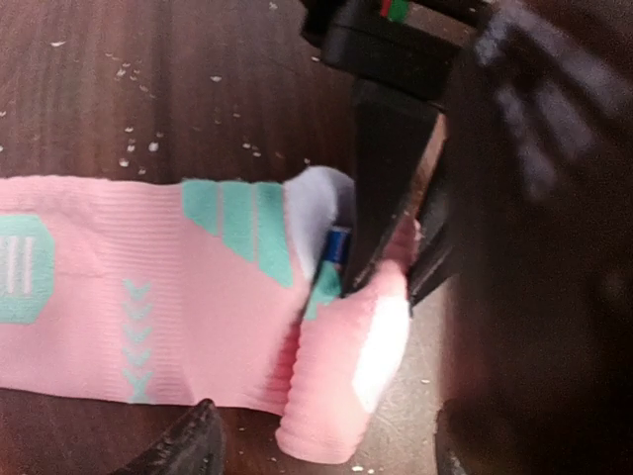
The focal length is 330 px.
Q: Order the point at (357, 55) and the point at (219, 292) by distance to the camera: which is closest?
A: the point at (357, 55)
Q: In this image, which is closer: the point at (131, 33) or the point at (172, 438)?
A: the point at (172, 438)
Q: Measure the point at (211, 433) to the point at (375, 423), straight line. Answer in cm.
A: 7.8 centimetres
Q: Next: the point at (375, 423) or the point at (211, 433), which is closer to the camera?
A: the point at (211, 433)
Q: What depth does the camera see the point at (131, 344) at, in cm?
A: 11.3 centimetres
